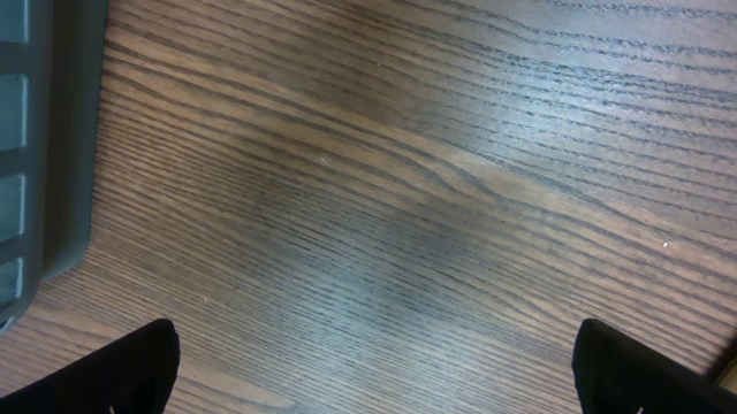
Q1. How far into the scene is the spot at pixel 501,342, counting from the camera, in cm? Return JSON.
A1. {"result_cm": 18}

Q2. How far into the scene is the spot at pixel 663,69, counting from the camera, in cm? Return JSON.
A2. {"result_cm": 14}

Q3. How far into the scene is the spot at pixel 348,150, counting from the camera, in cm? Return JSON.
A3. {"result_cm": 17}

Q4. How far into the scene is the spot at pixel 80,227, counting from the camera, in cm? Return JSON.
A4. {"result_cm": 19}

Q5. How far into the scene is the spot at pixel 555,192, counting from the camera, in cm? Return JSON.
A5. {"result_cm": 16}

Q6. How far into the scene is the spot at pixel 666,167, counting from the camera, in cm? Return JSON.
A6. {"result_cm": 15}

